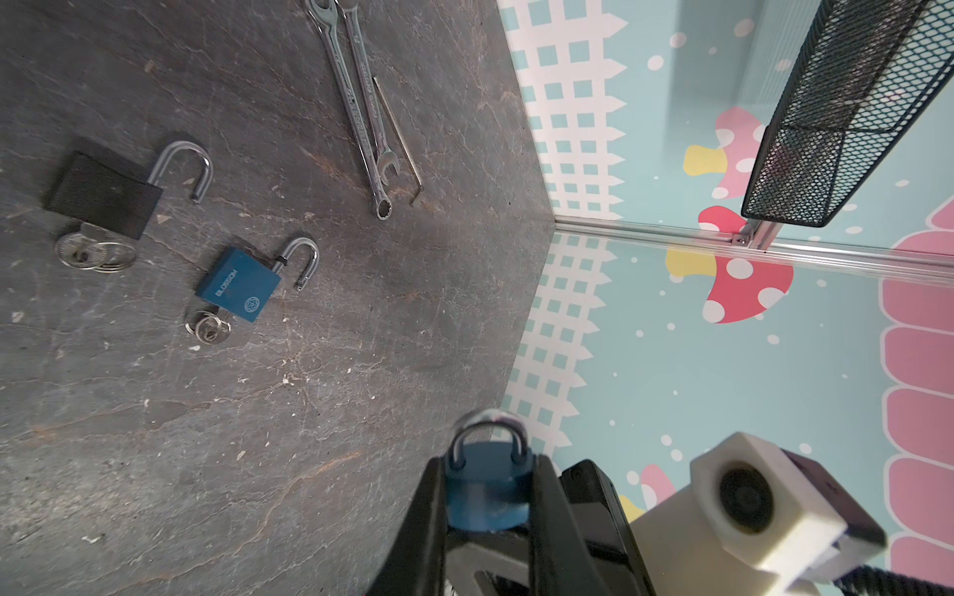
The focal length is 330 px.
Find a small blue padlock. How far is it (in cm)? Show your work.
Position in the image: (488, 470)
Edges: (445, 470), (531, 470)
Span in the image = 531 - 445 = 86 px
True span ≈ 2.2 cm
Depth = focal length · true span / span in the image = 330 · 2.2 / 86 = 8.4 cm
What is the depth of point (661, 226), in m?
0.787
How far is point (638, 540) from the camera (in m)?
0.160
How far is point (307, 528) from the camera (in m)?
0.316
